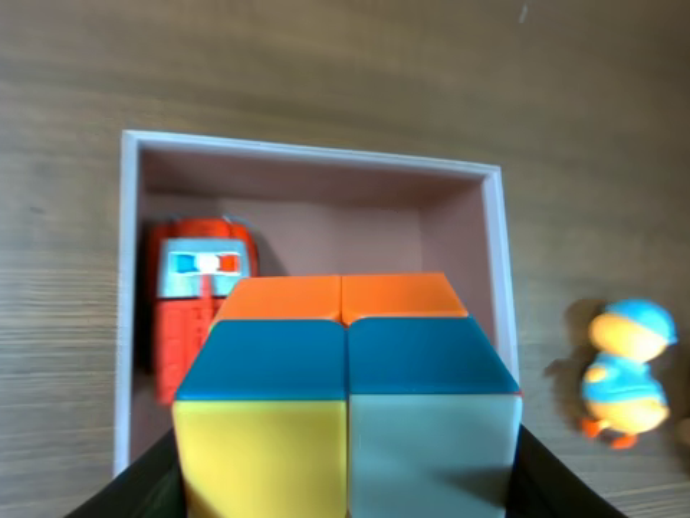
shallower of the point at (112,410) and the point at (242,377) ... The point at (242,377).
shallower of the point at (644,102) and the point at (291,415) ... The point at (291,415).
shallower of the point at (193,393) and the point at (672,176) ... The point at (193,393).
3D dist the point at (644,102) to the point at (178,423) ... 0.53 m.
